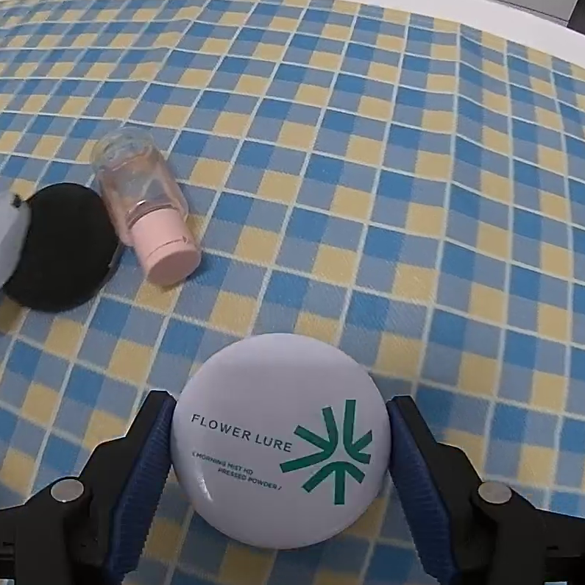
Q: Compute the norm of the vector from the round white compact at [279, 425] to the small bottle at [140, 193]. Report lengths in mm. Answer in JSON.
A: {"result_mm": 98}
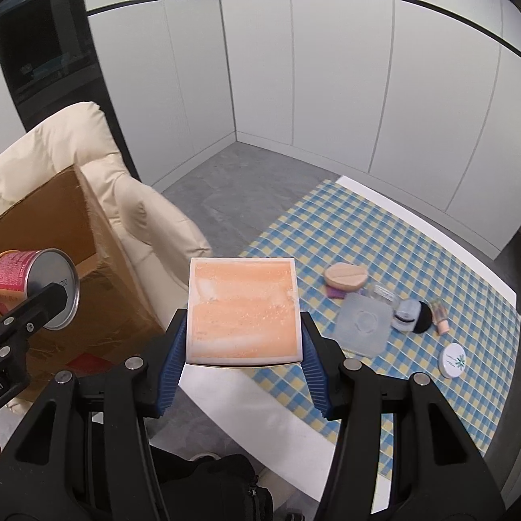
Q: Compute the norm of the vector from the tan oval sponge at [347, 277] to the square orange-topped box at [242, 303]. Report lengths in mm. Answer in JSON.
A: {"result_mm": 279}
